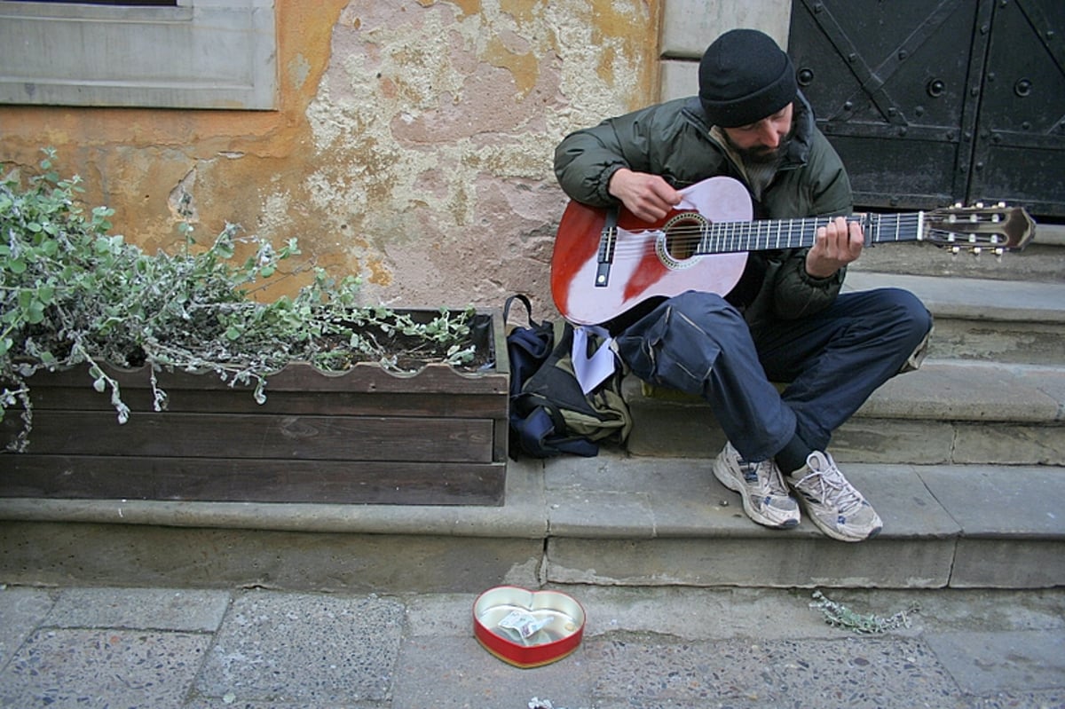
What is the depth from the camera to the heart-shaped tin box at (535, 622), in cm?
237.5
